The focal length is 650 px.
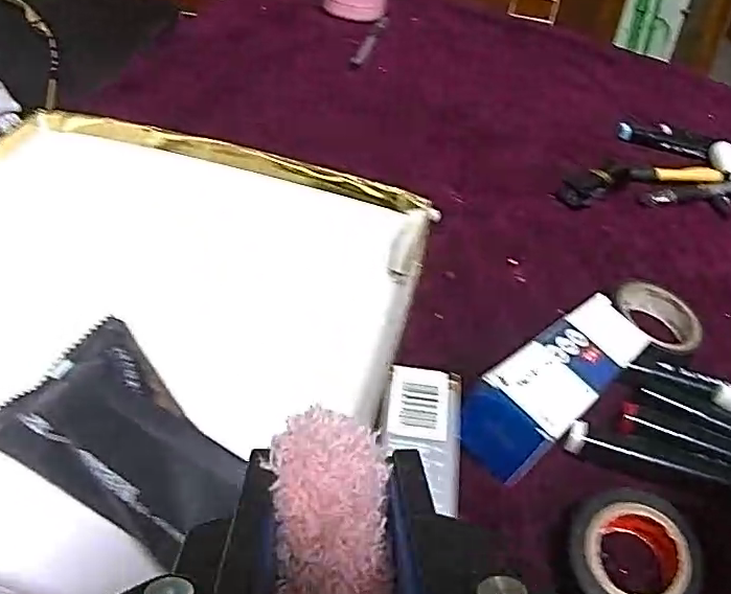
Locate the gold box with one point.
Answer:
(232, 151)

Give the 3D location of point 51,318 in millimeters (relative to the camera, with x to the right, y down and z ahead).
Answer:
(-138, 9, 259)

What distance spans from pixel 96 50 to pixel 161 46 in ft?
2.22

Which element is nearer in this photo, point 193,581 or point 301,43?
point 193,581

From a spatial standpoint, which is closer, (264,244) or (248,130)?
(264,244)

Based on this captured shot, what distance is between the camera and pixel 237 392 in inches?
9.39

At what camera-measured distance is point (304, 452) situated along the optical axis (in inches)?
4.38

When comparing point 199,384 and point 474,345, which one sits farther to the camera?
point 474,345

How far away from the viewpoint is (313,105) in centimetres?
46.6

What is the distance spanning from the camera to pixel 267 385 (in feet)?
0.79

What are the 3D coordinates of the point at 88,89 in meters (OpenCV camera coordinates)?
(-0.487, -0.369, 1.019)

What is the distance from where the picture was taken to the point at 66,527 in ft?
0.64

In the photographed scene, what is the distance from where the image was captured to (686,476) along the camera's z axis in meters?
0.26

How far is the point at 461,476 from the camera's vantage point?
0.25 m

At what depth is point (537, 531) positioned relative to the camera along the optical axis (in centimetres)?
23.7

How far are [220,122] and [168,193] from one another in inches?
4.66

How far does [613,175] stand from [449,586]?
41.8 centimetres

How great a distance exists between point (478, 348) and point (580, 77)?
0.43 metres
